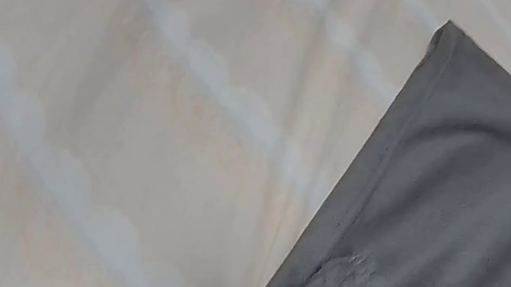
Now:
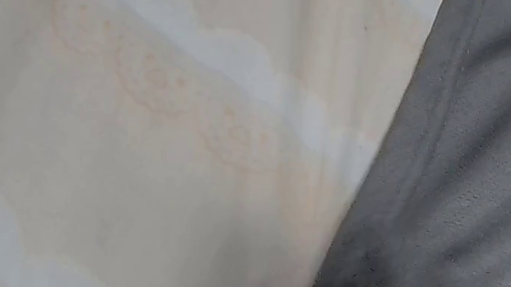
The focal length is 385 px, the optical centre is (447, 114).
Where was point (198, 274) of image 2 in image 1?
[200, 239]
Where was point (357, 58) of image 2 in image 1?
[329, 125]
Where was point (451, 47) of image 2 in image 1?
[397, 128]
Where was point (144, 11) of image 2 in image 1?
[196, 65]
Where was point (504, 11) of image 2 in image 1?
[446, 106]
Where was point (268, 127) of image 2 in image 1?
[262, 159]
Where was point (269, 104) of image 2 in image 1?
[265, 144]
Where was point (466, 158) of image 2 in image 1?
[388, 206]
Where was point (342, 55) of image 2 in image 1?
[319, 120]
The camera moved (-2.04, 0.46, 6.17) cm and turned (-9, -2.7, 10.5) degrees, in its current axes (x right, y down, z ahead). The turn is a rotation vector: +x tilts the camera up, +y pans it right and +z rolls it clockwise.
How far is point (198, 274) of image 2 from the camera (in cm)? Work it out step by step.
Same point in image 1: (200, 239)
Lens distortion: too large to triangulate
Depth ≈ 7.9 cm
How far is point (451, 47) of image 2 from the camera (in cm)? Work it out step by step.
Same point in image 1: (397, 128)
Lens distortion: small
With the camera's turn undone = (397, 128) rotated by (9, 2.7, -10.5) degrees = (413, 75)
Parallax in x = 413 - 451 = -38 px
Pixels from centre = 413 - 447 = -34 px
Depth = (focal length · move right - pixels from centre · move ahead) / parallax = (385 · (-2.04) - (-34) · 6.17) / (-38) = (-785.4 - (-209.78)) / (-38) = -575.62 / (-38) = 15.1 cm
